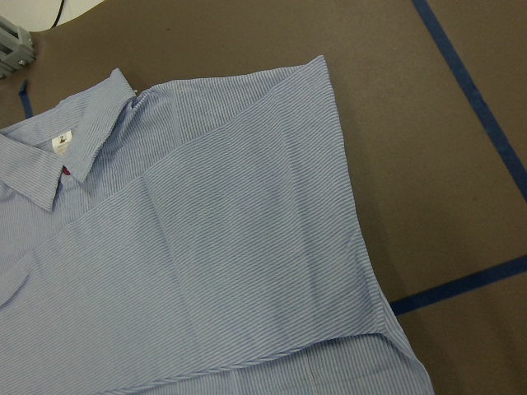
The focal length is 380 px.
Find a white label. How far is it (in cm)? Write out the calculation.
Location: (61, 141)
Edges: (52, 149), (71, 139)
Span in pixels = sqrt((71 - 52)^2 + (149 - 139)^2) = 21 px
Physical span ≈ 2.3 cm
Distance from the camera = focal length * physical span / span in pixels = 380 * 2.3 / 21 = 41.6 cm
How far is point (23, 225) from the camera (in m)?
0.39
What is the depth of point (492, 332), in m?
0.25
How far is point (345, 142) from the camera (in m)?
0.31
